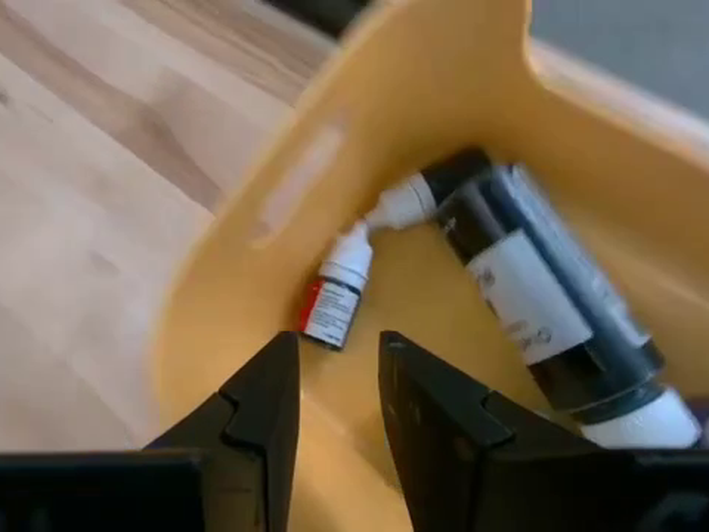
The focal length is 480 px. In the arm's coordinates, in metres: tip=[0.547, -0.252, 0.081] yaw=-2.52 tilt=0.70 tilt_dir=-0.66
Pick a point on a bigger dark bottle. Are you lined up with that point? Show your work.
Bigger dark bottle: pixel (544, 302)
Spot straight below the gripper: (371, 375)
Gap right in the picture ≈ 0.054 m
Gap up in the picture ≈ 0.018 m
Picture right, in the arm's axes = (cos(yaw), sin(yaw)) = (cos(-2.52), sin(-2.52)) = (-0.813, -0.582)
Picture up, in the arm's axes = (-sin(yaw), cos(yaw)) = (0.582, -0.813)
Move = gap right × picture right + gap up × picture up = 0.054 × (-0.813, -0.582) + 0.018 × (0.582, -0.813) = (-0.033, -0.046) m
New position = tip + move = (0.547, -0.252) + (-0.033, -0.046) = (0.514, -0.298) m
Distance to move = √((-0.033)² + (-0.046)²) = 0.057 m
Lined up (within 0.02 m)? 0.057 ≥ 0.02, so no
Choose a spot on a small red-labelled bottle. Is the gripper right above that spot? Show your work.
Small red-labelled bottle: pixel (334, 293)
Spot straight below the gripper: (371, 375)
Gap right in the picture ≈ -0.010 m
Gap up in the picture ≈ 0.026 m
Picture right, in the arm's axes = (cos(yaw), sin(yaw)) = (cos(-2.52), sin(-2.52)) = (-0.813, -0.582)
Picture up, in the arm's axes = (-sin(yaw), cos(yaw)) = (0.582, -0.813)
Move = gap right × picture right + gap up × picture up = -0.010 × (-0.813, -0.582) + 0.026 × (0.582, -0.813) = (0.023, -0.015) m
New position = tip + move = (0.547, -0.252) + (0.023, -0.015) = (0.570, -0.267) m
Distance to move = √(0.023² + (-0.015)²) = 0.027 m
Lined up (within 0.02 m)? 0.027 ≥ 0.02, so no
